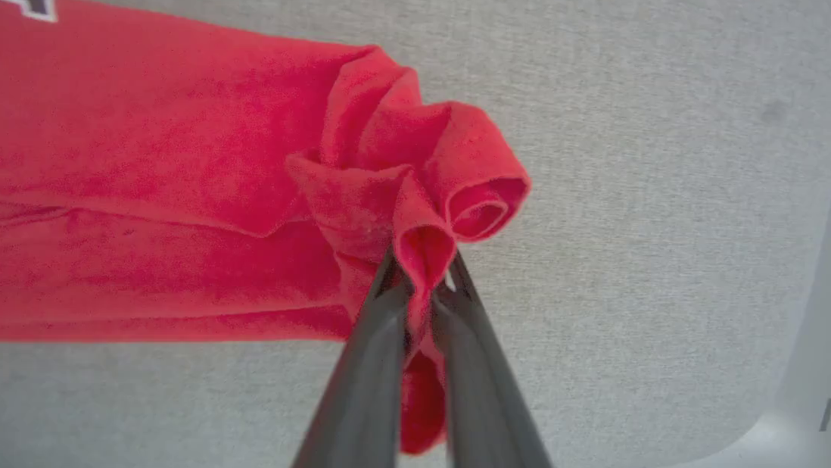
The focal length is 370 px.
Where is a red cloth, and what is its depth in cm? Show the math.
Location: (185, 166)
Edge pixels: (167, 340), (239, 30)
Apparent span = sqrt((239 - 167)^2 + (340 - 30)^2) = 318 px
Actual span ≈ 12.8 cm
Distance from the camera = focal length * actual span / apparent span = 370 * 12.8 / 318 = 14.9 cm
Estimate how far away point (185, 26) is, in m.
0.137
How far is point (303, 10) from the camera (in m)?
0.150
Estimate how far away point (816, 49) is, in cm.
19.7
